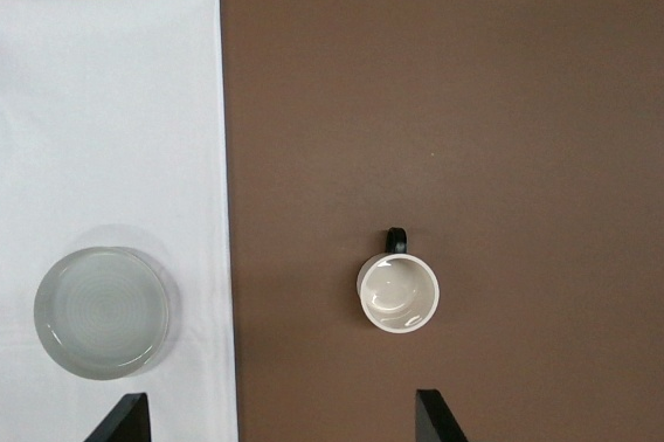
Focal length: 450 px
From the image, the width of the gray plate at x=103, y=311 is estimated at 19 centimeters.
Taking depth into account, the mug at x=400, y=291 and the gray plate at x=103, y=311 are 41 centimeters apart.
